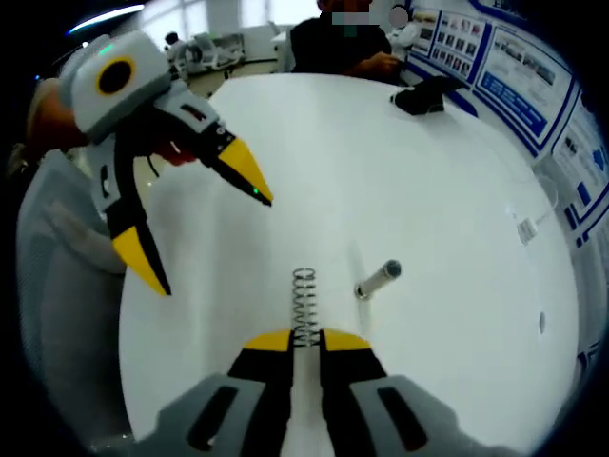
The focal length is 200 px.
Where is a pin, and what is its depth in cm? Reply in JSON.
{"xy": [378, 278], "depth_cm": 11.5}
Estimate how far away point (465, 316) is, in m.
0.14
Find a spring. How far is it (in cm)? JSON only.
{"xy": [303, 303], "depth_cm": 15.0}
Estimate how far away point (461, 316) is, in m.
0.14
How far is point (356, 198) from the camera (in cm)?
20.3
